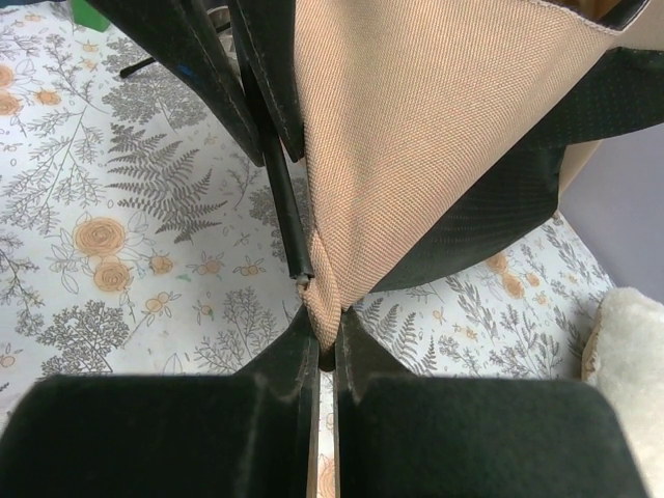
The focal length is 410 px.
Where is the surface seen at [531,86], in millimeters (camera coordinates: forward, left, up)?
(130, -64, 54)

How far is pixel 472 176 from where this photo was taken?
133 mm

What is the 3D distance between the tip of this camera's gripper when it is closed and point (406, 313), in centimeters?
28.1

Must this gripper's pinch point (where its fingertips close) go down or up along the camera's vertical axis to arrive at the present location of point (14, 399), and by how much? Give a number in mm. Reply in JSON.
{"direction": "down", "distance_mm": 81}

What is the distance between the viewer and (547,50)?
0.127m

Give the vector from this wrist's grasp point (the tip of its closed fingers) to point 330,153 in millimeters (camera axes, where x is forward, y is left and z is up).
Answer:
(-30, -1, 49)

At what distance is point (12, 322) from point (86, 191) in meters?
0.130

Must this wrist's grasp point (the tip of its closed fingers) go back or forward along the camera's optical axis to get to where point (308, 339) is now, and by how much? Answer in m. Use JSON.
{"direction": "back", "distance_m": 0.048}

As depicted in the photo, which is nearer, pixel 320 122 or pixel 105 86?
pixel 320 122

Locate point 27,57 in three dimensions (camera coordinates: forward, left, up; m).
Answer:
(0.424, 0.321, 0.206)

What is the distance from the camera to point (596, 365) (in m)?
0.392

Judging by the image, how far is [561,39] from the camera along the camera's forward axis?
5.08 inches

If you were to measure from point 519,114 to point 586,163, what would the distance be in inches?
20.80

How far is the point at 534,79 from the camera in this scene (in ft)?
0.423

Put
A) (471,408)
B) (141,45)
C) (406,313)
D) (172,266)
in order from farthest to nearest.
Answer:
(406,313) → (172,266) → (141,45) → (471,408)

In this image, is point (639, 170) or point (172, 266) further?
point (639, 170)

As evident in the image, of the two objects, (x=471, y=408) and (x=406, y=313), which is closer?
(x=471, y=408)

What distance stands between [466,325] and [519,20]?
353 millimetres

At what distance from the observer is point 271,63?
96mm

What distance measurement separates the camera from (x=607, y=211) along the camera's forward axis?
556 mm

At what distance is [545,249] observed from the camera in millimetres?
542

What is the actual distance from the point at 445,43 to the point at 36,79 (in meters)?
0.458

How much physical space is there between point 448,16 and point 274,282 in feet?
0.958

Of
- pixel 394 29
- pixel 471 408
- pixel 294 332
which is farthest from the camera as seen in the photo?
pixel 394 29

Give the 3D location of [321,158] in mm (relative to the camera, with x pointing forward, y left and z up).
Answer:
(119, 3, 28)

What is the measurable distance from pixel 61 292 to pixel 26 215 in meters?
0.080

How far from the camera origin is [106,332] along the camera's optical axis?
1.034 feet
